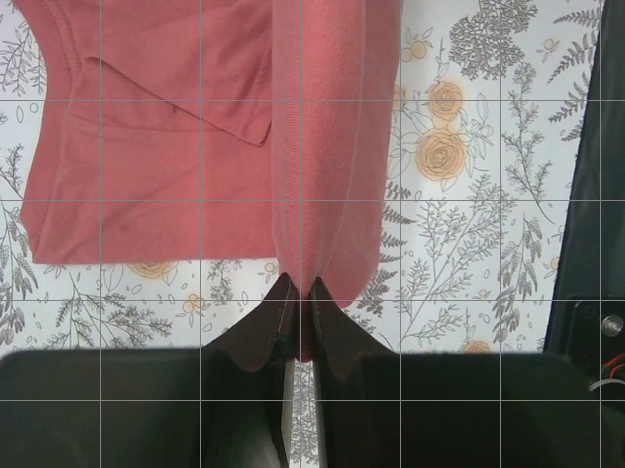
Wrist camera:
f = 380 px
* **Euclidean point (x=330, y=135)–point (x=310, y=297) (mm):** 55
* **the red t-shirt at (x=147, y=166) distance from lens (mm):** 283
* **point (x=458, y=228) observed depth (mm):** 309
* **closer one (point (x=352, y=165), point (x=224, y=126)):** point (x=352, y=165)
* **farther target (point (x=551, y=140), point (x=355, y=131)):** point (x=551, y=140)
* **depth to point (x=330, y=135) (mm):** 130
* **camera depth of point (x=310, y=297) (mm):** 129
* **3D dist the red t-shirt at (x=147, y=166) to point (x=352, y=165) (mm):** 200
